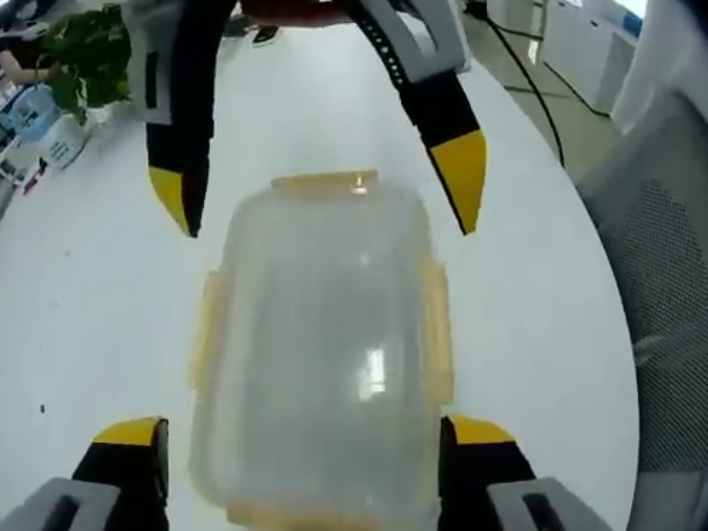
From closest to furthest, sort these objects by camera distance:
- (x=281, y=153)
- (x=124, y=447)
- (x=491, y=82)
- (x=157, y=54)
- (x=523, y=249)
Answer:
(x=124, y=447) → (x=157, y=54) → (x=523, y=249) → (x=281, y=153) → (x=491, y=82)

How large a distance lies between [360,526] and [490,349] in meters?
0.143

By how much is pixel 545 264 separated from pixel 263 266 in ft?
0.745

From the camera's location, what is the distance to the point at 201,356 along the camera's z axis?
19.6cm

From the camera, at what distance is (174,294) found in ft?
0.730

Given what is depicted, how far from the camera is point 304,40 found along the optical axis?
45.3 centimetres

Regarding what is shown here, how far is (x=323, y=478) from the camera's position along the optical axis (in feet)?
0.502

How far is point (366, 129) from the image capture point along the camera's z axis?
0.971 ft

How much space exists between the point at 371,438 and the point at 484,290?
127 millimetres

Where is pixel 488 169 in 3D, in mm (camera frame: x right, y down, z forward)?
(130, -92, 259)

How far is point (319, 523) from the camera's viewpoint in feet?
0.452

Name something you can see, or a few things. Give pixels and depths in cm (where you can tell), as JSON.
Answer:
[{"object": "white table", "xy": [77, 291], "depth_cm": 23.7}, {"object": "clear plastic food container", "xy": [321, 349]}, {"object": "grey mesh chair", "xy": [677, 306]}]

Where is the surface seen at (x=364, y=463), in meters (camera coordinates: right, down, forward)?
(0.010, 0.120, 0.157)

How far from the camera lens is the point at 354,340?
0.196m

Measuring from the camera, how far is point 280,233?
0.241m

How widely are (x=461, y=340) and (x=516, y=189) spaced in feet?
0.505

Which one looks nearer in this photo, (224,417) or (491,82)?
(224,417)

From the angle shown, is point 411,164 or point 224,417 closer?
point 224,417
